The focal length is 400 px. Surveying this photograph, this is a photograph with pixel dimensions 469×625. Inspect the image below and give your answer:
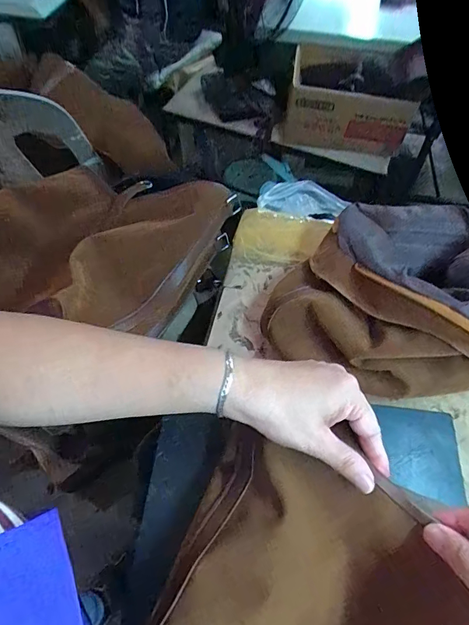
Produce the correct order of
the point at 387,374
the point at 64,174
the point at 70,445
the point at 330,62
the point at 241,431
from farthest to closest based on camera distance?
the point at 330,62
the point at 64,174
the point at 70,445
the point at 387,374
the point at 241,431

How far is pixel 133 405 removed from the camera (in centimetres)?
28.5

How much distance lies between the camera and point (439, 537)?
268 millimetres

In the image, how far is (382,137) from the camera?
123.0 centimetres

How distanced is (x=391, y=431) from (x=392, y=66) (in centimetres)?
123.0

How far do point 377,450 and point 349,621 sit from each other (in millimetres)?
118

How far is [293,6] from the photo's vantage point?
120.9 cm

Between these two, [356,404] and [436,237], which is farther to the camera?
[436,237]

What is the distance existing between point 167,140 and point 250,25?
21.12 inches

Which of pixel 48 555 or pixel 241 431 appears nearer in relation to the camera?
pixel 48 555

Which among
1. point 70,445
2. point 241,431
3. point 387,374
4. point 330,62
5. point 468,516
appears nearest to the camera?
point 468,516

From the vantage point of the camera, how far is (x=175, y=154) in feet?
5.655

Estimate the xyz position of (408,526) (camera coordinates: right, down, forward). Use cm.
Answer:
(12.5, 15.4, 28.8)

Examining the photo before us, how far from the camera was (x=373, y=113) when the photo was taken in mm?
1185

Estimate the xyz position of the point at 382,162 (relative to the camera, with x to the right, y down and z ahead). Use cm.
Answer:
(48.3, -48.7, 130.7)

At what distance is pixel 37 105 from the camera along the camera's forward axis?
1047mm

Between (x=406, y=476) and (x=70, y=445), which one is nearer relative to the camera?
(x=406, y=476)

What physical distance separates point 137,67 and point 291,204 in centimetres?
160.2

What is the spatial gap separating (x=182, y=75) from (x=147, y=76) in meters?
0.298

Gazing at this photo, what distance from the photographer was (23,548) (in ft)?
0.617

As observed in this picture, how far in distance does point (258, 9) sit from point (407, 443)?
1305 millimetres

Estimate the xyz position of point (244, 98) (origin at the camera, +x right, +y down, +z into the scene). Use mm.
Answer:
(35, -770, 1442)

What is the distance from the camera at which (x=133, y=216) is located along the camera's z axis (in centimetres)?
53.9
